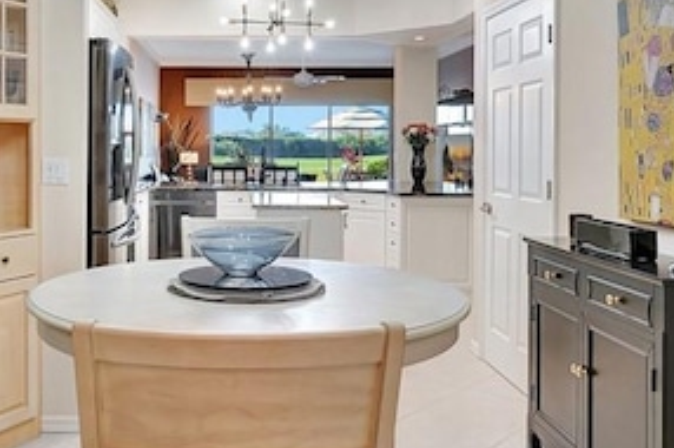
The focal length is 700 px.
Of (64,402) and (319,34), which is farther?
(319,34)

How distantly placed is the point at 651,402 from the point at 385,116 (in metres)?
8.70

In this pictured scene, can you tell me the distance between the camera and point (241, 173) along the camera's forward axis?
9385mm

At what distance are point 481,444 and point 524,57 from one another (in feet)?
6.43

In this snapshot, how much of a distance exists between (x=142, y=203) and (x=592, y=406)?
4.23m

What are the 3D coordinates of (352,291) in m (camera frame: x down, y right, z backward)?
(0.16, 0.03, -1.77)

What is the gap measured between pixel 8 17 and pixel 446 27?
4.71 m

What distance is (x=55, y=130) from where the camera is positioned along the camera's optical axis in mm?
2945

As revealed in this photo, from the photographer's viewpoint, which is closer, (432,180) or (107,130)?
(107,130)

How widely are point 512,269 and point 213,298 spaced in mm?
2666

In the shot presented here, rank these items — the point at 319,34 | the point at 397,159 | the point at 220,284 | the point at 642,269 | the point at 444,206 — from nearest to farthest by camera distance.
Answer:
the point at 220,284, the point at 642,269, the point at 444,206, the point at 319,34, the point at 397,159

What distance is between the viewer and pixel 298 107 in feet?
34.6

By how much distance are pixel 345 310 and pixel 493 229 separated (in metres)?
2.82

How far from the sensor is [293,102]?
10.4m

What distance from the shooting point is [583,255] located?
253cm

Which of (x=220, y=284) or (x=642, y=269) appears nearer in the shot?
(x=220, y=284)

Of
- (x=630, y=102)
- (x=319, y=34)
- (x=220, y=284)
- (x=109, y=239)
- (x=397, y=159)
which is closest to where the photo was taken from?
(x=220, y=284)

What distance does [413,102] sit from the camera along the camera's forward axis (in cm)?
787

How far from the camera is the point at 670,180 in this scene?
2.51 m

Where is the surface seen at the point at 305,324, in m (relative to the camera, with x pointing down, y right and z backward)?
(0.20, -0.07, -1.39)

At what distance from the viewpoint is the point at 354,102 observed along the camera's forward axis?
10457 mm

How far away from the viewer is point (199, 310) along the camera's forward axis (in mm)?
1490

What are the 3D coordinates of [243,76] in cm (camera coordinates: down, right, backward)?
(-216, -139, -999)
